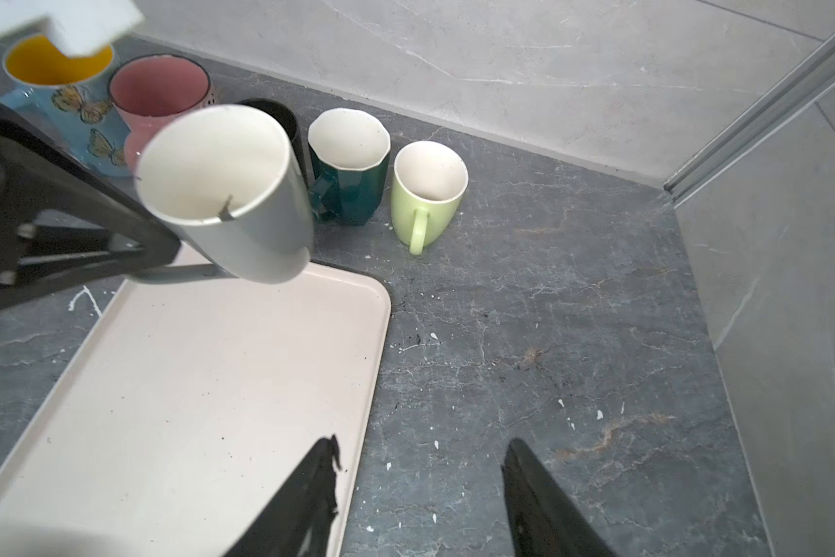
If the blue butterfly mug at (56,96) and the green mug at (430,173) were packed into a tray keeping their left-to-right order from the photo, which end would the blue butterfly mug at (56,96) go in, right or left?
[A] right [B] left
Answer:
B
Would a sideways shift to the camera's right take the gripper away from or toward the blue butterfly mug at (56,96)?
[A] away from [B] toward
Answer:
A
